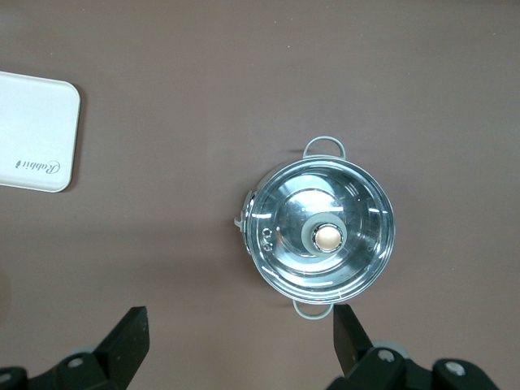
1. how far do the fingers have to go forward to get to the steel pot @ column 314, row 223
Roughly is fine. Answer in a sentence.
The remaining forward travel before the fingers are even with the steel pot is 31 cm.
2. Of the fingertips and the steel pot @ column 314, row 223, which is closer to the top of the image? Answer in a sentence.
The steel pot @ column 314, row 223 is closer to the top edge than the fingertips.
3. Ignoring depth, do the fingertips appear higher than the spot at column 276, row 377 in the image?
Yes.
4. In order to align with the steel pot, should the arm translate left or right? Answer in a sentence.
In the photo, the steel pot is found to the right of the gripper.
